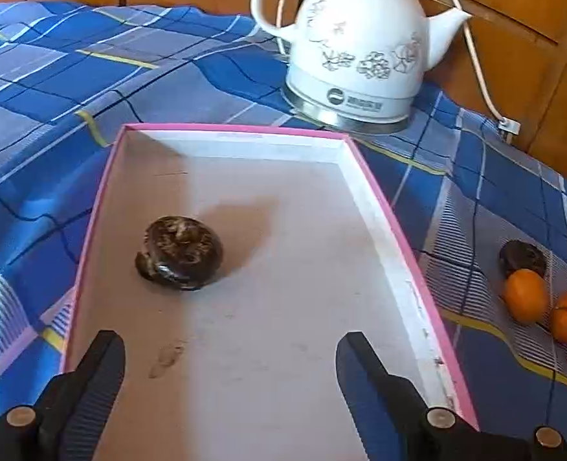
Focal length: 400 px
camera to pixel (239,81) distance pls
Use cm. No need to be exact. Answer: Close to 44 centimeters.
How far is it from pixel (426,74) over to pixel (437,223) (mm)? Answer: That's roughly 318 millimeters.
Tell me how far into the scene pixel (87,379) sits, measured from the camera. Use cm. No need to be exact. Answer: Close to 8 centimeters.
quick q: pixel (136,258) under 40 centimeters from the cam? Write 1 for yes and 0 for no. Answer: 1
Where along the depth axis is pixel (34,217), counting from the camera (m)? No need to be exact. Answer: Depth: 0.23 meters.
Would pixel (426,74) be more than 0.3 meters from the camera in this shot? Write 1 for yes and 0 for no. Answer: 1
